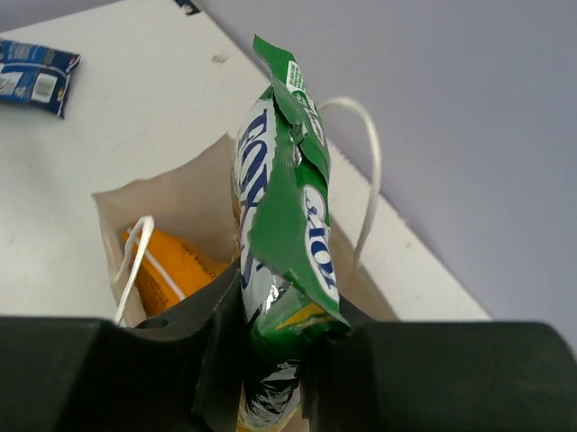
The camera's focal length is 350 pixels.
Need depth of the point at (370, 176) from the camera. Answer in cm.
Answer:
59.2 cm.
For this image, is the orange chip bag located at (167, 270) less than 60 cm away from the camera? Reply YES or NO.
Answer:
YES.
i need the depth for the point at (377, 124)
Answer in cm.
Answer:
51.8 cm.
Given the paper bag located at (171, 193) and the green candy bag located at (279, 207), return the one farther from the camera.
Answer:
The paper bag.
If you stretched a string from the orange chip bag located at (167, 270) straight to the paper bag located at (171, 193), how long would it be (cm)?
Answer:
8.7 cm.
